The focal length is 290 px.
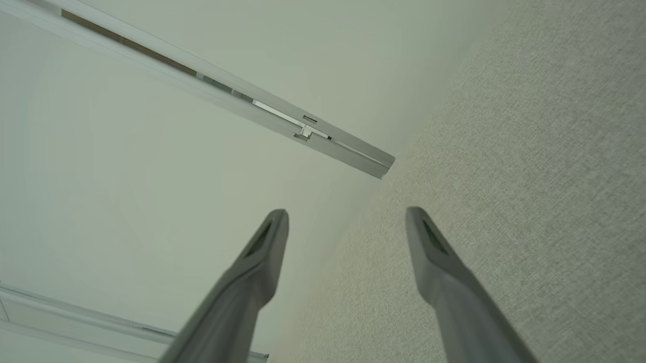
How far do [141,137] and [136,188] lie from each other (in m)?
0.162

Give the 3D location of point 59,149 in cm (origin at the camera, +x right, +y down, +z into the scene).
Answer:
(-69.5, -8.5, 78.8)

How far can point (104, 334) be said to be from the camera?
1.117 m

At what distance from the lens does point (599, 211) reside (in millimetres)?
153

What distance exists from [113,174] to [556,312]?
977mm

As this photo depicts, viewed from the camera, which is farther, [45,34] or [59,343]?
[59,343]

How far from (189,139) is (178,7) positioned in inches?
11.60

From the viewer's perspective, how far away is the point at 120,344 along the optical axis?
1.121m

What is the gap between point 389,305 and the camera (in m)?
0.294

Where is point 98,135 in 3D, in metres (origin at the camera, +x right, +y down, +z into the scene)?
(-0.573, -0.117, 0.767)

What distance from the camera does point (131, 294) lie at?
3.480 feet

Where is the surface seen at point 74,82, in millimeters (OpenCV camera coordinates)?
(-582, -232, 703)

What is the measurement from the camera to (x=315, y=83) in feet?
2.253

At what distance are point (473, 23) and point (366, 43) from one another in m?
0.229

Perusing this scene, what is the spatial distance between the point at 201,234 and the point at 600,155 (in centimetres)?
94.6

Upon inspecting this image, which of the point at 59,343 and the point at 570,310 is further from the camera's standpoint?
the point at 59,343

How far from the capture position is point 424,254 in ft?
0.280

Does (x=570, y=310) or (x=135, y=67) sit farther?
(x=135, y=67)

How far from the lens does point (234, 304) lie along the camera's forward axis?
0.071 m

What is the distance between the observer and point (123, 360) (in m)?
1.093

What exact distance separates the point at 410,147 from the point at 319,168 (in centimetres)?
39.2

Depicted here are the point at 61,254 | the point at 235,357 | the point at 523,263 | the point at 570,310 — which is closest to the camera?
the point at 235,357

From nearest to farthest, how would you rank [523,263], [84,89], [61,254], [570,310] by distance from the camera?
[570,310], [523,263], [84,89], [61,254]
